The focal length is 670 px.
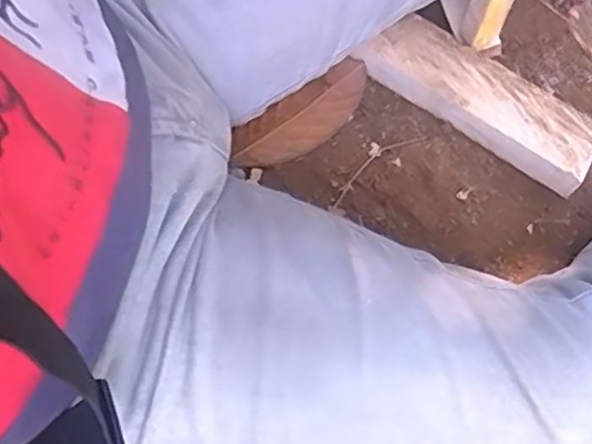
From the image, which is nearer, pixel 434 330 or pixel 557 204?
pixel 434 330

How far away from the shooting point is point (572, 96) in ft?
1.991

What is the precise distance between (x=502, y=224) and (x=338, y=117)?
0.175m

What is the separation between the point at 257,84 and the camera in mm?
485

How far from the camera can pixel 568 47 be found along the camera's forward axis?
24.45 inches

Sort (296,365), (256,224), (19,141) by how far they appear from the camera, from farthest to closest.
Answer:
(256,224) → (296,365) → (19,141)

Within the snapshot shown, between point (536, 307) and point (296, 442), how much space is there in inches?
6.86

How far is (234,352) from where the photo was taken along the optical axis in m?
0.394

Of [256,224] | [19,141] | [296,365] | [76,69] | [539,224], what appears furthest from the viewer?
[539,224]

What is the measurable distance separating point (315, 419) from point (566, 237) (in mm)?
316

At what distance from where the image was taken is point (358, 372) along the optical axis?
1.285 ft

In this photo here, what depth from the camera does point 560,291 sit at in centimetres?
44.6

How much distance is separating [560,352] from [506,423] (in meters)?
0.055

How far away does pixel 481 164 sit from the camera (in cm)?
58.4

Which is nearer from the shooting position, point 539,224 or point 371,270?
point 371,270

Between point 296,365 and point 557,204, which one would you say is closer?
point 296,365

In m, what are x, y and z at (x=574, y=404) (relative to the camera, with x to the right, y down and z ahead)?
(0.171, 0.113, 0.387)

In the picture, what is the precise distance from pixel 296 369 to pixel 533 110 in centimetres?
31.9

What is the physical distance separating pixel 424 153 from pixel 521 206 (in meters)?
0.101

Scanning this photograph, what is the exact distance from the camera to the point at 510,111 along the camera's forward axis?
1.829 ft

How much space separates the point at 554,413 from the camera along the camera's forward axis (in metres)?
0.386

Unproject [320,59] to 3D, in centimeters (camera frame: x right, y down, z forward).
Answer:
(2.0, -12.2, 50.5)

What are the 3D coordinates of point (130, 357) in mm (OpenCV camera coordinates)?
(-85, 72, 385)
